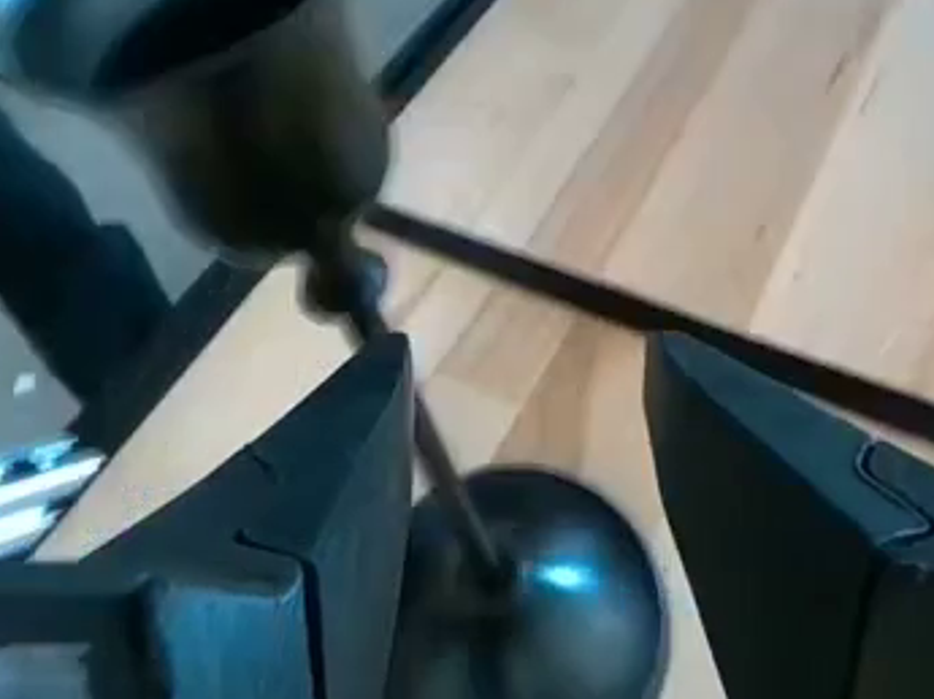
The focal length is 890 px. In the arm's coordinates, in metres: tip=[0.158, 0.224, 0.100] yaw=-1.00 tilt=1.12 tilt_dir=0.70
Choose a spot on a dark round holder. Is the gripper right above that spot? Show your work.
Dark round holder: pixel (177, 28)
Where the gripper would land: (637, 639)
Error right in the picture ≈ -0.026 m
Error up in the picture ≈ 0.012 m
Picture right, in the arm's axes = (cos(yaw), sin(yaw)) = (cos(-1.00), sin(-1.00)) = (0.540, -0.841)
Picture up, in the arm's axes = (-sin(yaw), cos(yaw)) = (0.841, 0.540)
Move = error right * picture right + error up * picture up = -0.026 * (0.540, -0.841) + 0.012 * (0.841, 0.540) = (-0.004, 0.028) m
Target = tip + move = (0.158, 0.224) + (-0.004, 0.028) = (0.154, 0.252) m
Length of the move = sqrt((-0.004)^2 + 0.028^2) = 0.028 m
Lined up (within 0.02 m)? 0.028 >= 0.02, so no
